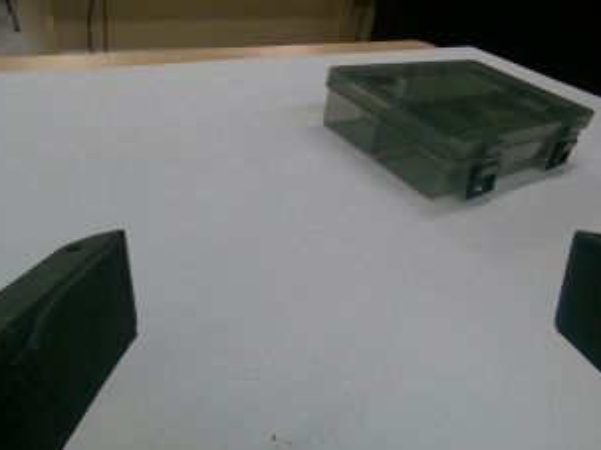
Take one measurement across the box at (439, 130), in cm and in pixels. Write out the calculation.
Physical span ≈ 19.6 cm
Edges: (336, 130), (578, 130)
Apparent span = 578 − 336 = 242 px
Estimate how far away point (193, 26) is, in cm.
150.3
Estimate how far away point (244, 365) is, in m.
0.170
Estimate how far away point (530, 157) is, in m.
0.342
